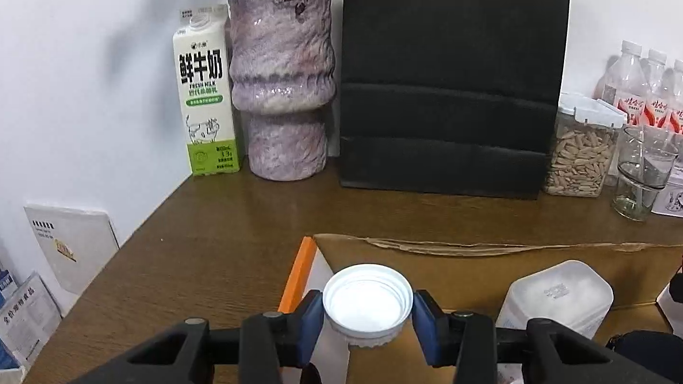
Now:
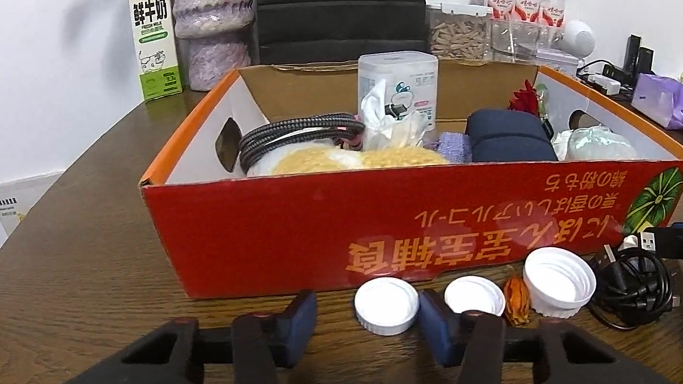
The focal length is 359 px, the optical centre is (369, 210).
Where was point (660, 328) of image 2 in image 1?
out of view
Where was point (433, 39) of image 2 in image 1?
[557, 151]
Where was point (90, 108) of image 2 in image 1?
[135, 155]
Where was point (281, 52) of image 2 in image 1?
[368, 148]
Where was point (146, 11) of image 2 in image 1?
[195, 66]
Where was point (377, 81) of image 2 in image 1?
hidden
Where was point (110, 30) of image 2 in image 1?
[158, 72]
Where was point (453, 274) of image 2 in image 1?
out of view
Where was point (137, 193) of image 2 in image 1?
out of view
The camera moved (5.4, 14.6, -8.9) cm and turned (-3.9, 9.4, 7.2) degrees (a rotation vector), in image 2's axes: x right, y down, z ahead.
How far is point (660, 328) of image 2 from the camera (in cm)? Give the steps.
Match in image 1: out of view, so can't triangulate
Depth ≈ 14.9 cm
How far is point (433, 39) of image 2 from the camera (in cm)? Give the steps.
Match in image 1: (557, 151)
Lens distortion: too large to triangulate
Depth ≈ 52.6 cm
